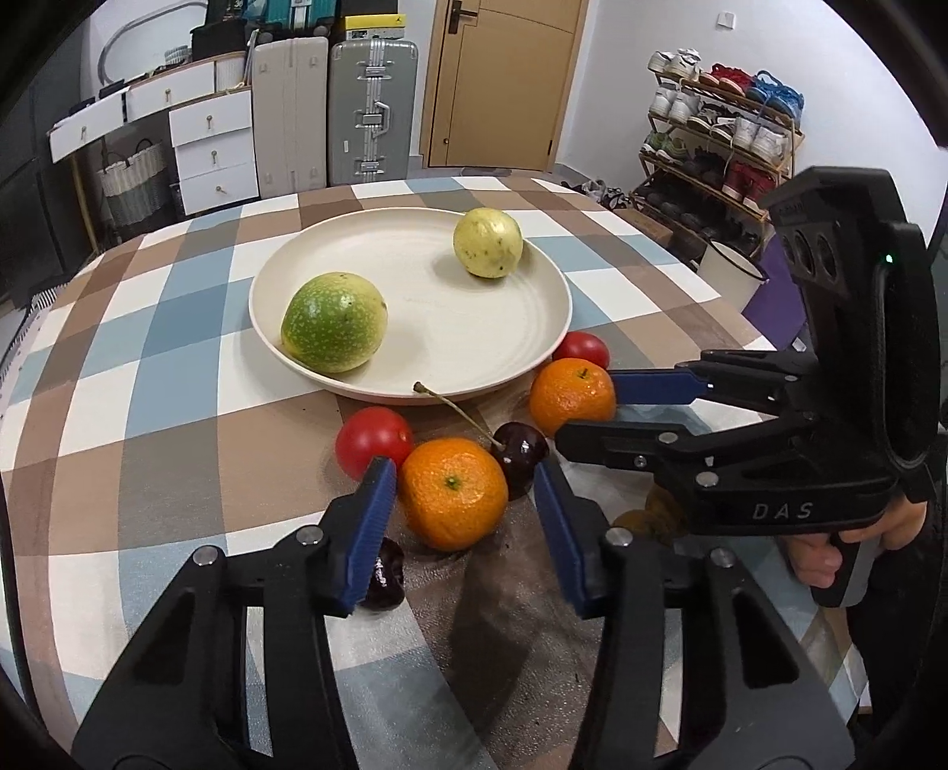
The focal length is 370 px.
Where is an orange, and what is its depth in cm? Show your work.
Location: (452, 487)
Edges: (403, 507), (504, 478)
Size in pixels = sqrt((504 - 403)**2 + (507 - 478)**2) = 105 px
Real size ~ 4.2 cm
Depth = focal length * real size / size in pixels = 370 * 4.2 / 105 = 14.8 cm
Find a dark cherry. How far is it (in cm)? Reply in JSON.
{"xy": [386, 586], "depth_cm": 11.9}
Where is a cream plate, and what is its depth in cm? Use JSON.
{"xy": [466, 335], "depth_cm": 25.5}
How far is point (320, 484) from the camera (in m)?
0.169
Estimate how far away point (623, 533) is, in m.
0.073
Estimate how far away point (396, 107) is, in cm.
144.6
